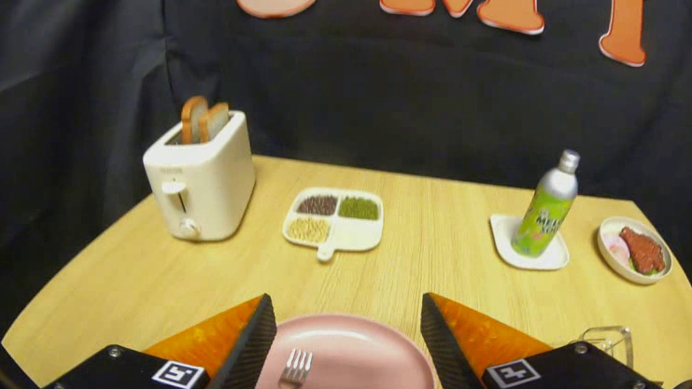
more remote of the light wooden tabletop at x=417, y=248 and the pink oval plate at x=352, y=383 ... light wooden tabletop
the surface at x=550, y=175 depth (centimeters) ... 35.8
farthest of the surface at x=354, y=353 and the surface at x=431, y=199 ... surface at x=431, y=199
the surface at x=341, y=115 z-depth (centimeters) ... 72.4
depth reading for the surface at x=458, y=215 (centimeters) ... 53.5
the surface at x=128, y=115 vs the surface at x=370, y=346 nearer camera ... surface at x=370, y=346
